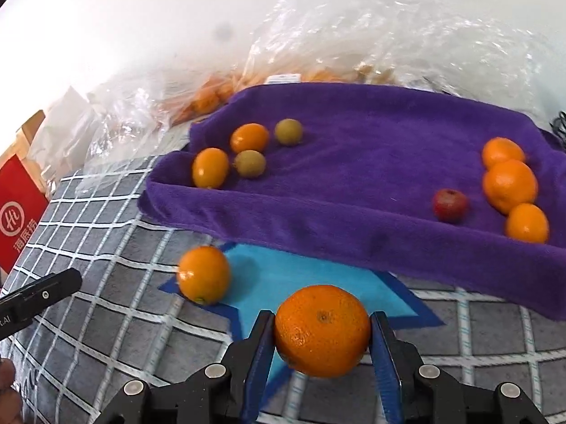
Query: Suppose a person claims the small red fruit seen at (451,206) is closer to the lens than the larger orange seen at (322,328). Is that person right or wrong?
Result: wrong
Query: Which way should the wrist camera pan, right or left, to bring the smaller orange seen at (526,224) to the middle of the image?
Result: right
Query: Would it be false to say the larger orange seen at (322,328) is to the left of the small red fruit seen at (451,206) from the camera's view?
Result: no
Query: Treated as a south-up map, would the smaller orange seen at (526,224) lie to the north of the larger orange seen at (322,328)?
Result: no
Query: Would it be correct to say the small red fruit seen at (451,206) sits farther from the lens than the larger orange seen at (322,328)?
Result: yes
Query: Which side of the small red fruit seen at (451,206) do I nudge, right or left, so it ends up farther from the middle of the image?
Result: left
